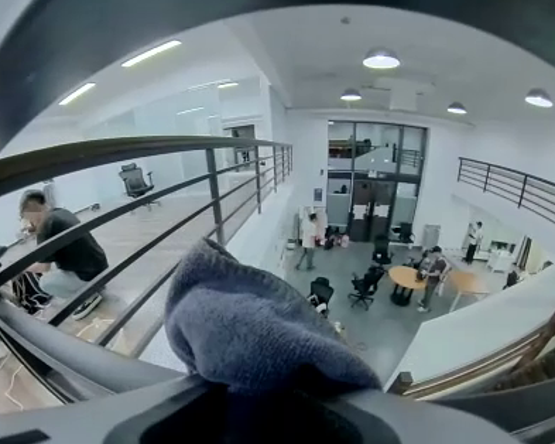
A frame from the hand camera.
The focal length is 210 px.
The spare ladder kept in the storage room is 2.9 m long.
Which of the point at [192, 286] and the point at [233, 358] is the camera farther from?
The point at [192, 286].
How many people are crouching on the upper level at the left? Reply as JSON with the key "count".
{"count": 1}
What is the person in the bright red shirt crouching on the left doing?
The person crouching on the left is wearing a black shirt, not a bright red one, and seems to be busy with something on the floor.
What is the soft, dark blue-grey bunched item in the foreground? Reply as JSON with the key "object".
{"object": "cloth"}
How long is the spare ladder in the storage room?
The spare ladder is 2.9 m long.
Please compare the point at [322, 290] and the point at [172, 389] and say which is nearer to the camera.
The point at [172, 389].
